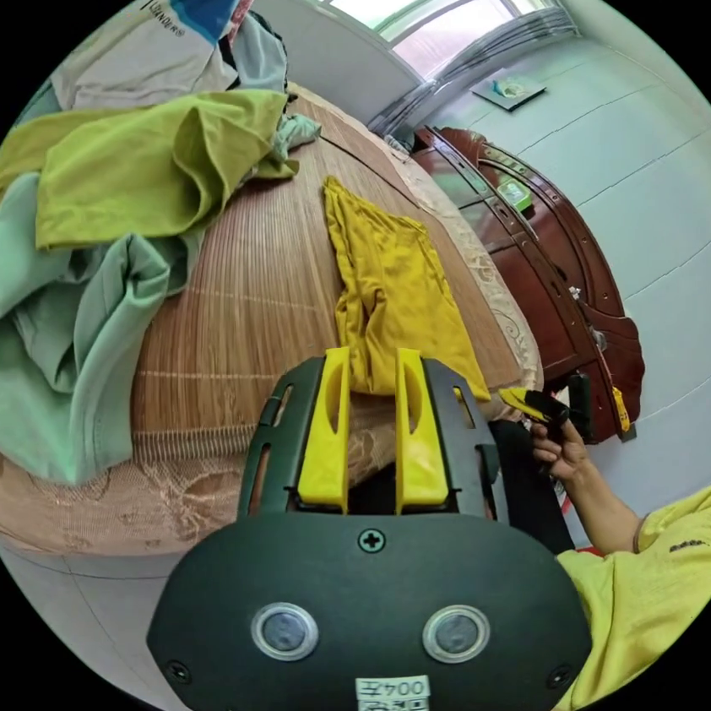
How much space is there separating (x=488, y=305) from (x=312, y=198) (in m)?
0.859

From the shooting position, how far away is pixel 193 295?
0.558 ft

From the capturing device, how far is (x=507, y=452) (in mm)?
433

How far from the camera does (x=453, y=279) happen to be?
70.5cm

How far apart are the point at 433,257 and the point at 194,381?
1.852ft

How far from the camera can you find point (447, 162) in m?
1.357

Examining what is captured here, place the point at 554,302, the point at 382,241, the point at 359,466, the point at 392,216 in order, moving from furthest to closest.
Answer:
1. the point at 554,302
2. the point at 392,216
3. the point at 382,241
4. the point at 359,466

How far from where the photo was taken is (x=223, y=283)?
0.195 m

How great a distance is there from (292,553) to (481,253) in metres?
1.340

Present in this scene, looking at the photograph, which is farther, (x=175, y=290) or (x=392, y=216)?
(x=392, y=216)

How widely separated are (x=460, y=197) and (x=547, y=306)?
0.902 m

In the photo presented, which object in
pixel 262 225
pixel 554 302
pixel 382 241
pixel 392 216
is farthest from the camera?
pixel 554 302

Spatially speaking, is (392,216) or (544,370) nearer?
(392,216)

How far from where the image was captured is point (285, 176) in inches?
12.85

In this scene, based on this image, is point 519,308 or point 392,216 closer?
point 392,216

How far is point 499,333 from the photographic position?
0.836m

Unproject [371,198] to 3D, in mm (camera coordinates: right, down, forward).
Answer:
(39, -427, 565)

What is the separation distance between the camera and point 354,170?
1.966ft

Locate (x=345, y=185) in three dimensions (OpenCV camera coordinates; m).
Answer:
(-0.031, -0.416, 0.496)

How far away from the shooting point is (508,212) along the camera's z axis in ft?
3.496

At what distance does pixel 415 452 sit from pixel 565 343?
4.065 feet

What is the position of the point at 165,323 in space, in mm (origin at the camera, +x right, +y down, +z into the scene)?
(-142, -23, 144)

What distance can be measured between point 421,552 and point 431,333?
0.373 meters
